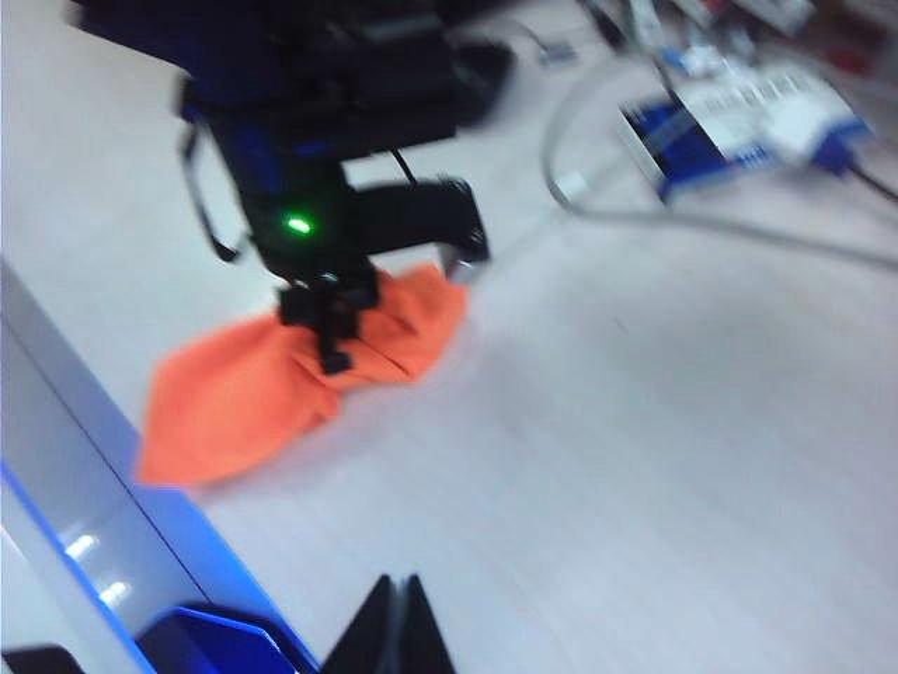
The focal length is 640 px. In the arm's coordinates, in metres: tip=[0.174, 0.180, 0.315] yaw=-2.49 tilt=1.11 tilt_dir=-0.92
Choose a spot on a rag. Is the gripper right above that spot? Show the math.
Rag: pixel (281, 386)
Spot straight below the gripper: below the image
Gap right in the image ≈ -0.106 m
Gap up in the image ≈ 0.165 m
Image right, in the arm's axes = (cos(yaw), sin(yaw)) = (cos(-2.49), sin(-2.49)) = (-0.795, -0.606)
Image up, in the arm's axes = (-sin(yaw), cos(yaw)) = (0.606, -0.795)
Move = gap right × image right + gap up × image up = -0.106 × (-0.795, -0.606) + 0.165 × (0.606, -0.795) = (0.184, -0.067) m
New position = tip + move = (0.174, 0.180) + (0.184, -0.067) = (0.358, 0.113) m
Distance to move = √(0.184² + (-0.067)²) = 0.196 m
Lined up (within 0.02 m)? 0.196 ≥ 0.02, so no
